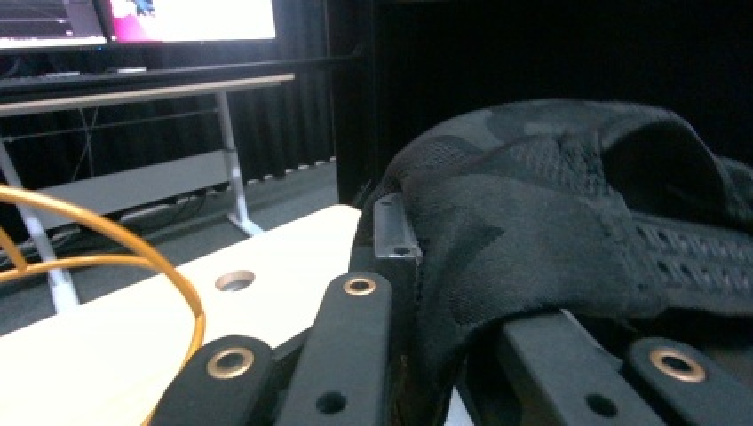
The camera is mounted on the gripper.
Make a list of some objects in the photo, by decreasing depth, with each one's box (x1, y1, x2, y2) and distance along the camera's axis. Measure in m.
black curtain: [0, 0, 334, 231], 2.396 m
standing desk: [0, 73, 295, 312], 1.515 m
computer monitor: [103, 0, 275, 43], 1.348 m
standing desk: [0, 206, 361, 426], 0.375 m

